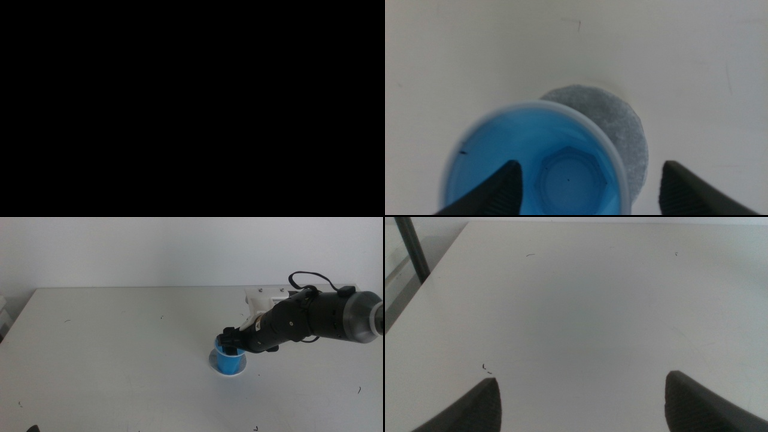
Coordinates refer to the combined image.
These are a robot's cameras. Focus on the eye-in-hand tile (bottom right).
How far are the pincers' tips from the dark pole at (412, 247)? 382 millimeters
